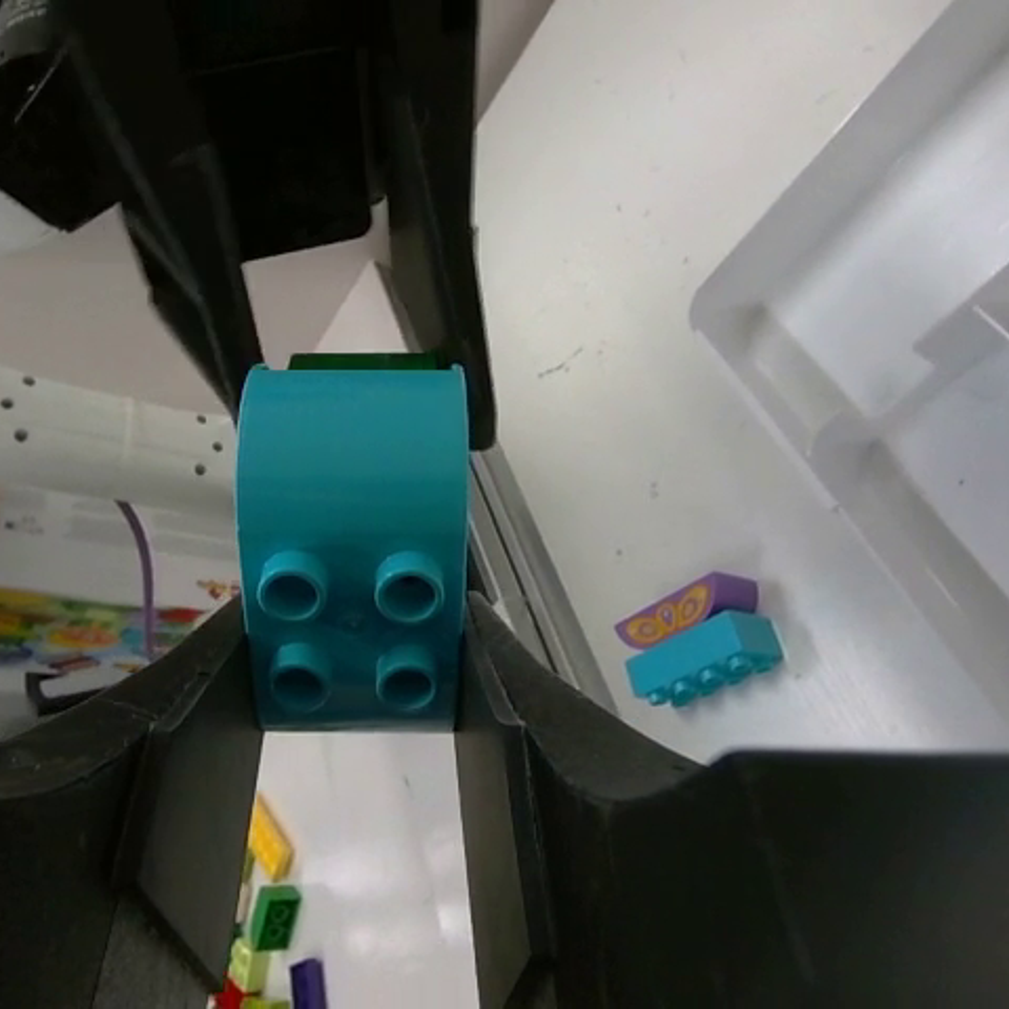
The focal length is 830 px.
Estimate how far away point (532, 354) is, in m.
0.564
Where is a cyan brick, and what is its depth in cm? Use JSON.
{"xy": [349, 551], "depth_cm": 11.4}
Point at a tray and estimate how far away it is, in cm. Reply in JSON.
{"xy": [879, 402], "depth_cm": 35.3}
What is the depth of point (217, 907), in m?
0.103
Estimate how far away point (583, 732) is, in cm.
8.3
